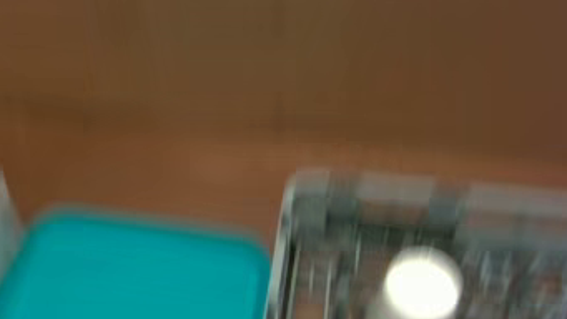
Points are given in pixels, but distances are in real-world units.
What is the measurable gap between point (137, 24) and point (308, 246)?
323mm

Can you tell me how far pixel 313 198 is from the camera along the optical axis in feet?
1.82

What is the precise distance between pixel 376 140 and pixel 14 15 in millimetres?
483

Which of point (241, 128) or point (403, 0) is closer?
point (403, 0)

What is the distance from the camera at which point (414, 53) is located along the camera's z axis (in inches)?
23.58

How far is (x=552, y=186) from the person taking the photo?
667 mm

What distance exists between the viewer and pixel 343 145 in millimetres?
718

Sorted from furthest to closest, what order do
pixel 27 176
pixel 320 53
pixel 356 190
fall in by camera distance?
pixel 27 176
pixel 320 53
pixel 356 190

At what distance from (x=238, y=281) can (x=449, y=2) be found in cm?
34.8

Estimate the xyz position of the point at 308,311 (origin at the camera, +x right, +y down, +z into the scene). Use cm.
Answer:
(2.3, 15.5, 55.7)

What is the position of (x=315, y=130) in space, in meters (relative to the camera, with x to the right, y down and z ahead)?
(0.037, -0.037, 0.710)

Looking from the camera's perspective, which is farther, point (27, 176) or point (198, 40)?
point (27, 176)

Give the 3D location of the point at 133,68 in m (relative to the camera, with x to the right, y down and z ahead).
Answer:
(-0.192, -0.117, 0.676)

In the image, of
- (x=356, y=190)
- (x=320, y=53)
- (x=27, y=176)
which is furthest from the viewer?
(x=27, y=176)

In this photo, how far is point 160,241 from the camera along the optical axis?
61.7 centimetres

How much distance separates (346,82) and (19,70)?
17.65 inches

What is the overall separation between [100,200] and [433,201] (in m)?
0.39

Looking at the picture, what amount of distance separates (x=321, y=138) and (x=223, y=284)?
24.0 cm

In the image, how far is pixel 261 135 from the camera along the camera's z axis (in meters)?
0.73

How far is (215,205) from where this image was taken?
2.160ft

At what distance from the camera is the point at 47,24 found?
0.64 m

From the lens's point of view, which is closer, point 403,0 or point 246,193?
point 403,0

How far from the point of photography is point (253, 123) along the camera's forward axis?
0.72m
